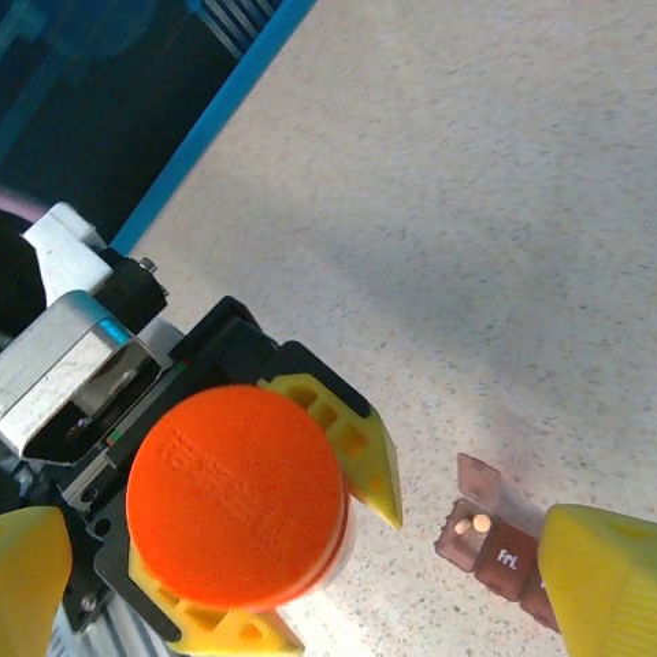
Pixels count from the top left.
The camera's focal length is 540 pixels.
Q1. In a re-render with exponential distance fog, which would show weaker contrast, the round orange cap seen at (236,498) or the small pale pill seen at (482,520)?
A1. the small pale pill

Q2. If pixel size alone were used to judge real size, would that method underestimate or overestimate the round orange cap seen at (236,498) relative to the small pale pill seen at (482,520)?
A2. overestimate

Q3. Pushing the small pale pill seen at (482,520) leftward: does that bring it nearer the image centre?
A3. yes

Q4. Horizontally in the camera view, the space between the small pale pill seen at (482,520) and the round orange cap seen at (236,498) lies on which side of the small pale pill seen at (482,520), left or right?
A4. left

